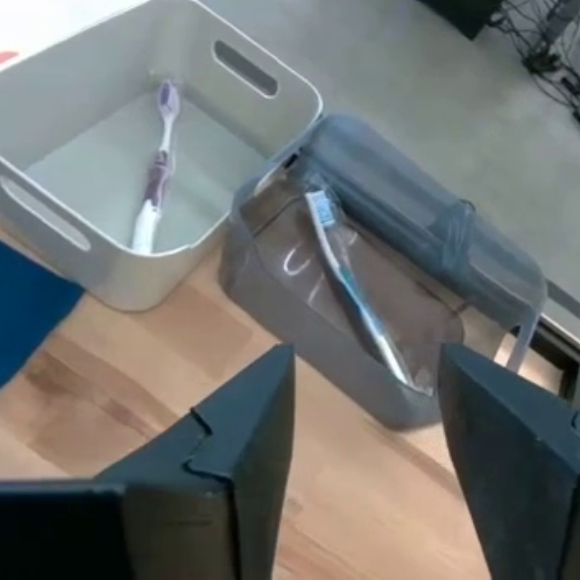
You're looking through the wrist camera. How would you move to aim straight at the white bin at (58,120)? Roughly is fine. Left by 19 cm, up by 3 cm.
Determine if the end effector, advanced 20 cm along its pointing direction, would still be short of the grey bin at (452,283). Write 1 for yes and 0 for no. 1
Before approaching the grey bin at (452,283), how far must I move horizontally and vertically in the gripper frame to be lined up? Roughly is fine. Right by 9 cm, down by 10 cm.
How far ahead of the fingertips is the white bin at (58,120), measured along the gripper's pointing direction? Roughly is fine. Roughly 26 cm.
